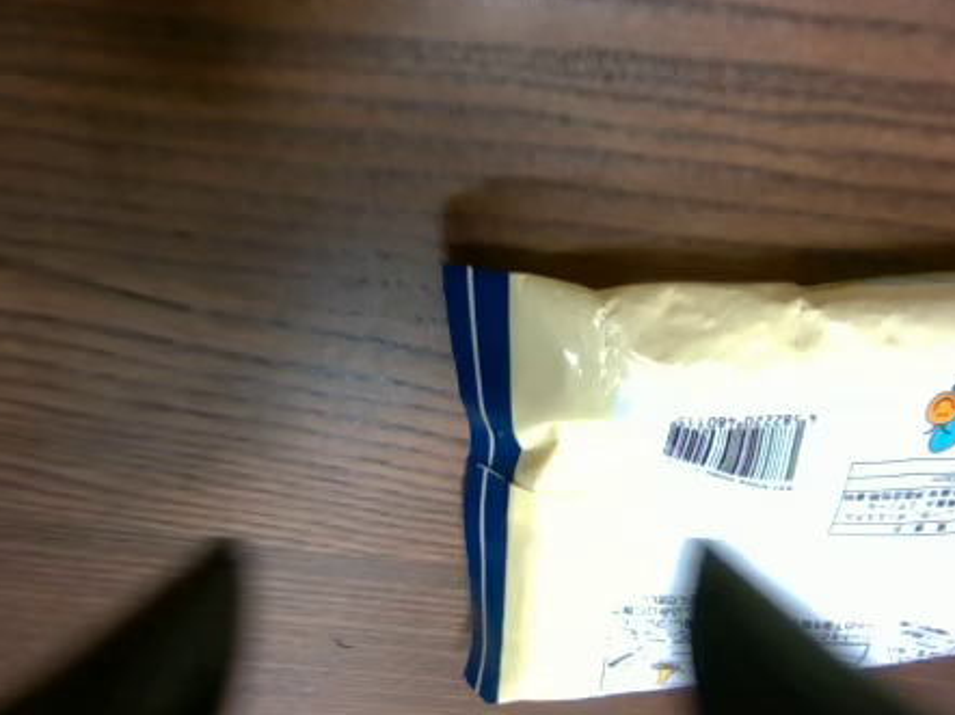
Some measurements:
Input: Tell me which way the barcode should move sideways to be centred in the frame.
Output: left
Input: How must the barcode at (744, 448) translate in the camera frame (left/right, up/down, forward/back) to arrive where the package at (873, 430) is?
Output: right by 2.5cm / up by 0.3cm / back by 0.0cm
